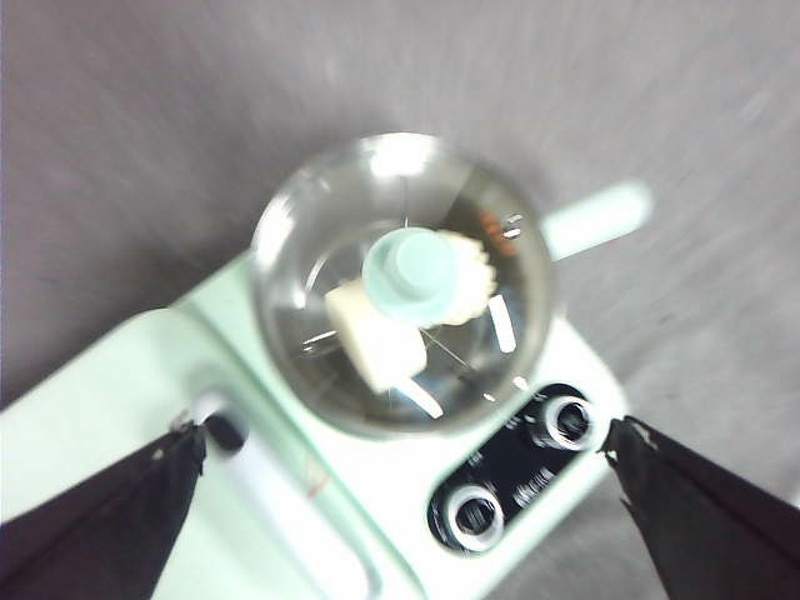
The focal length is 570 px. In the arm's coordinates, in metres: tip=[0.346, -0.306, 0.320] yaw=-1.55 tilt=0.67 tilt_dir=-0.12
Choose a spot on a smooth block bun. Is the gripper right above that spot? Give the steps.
Smooth block bun: pixel (373, 339)
Where the gripper would land: (370, 463)
Error right in the picture ~ -0.003 m
Error up in the picture ~ 0.059 m
Picture right, in the arm's axes = (cos(yaw), sin(yaw)) = (cos(-1.55), sin(-1.55)) = (0.021, -1.000)
Picture up, in the arm's axes = (-sin(yaw), cos(yaw)) = (1.000, 0.021)
Move = error right * picture right + error up * picture up = -0.003 * (0.021, -1.000) + 0.059 * (1.000, 0.021) = (0.059, 0.004) m
Target = tip + move = (0.346, -0.306) + (0.059, 0.004) = (0.405, -0.302) m
Distance to move = sqrt(0.059**2 + 0.004**2) = 0.059 m
Lined up (within 0.02 m)? 0.059 >= 0.02, so no
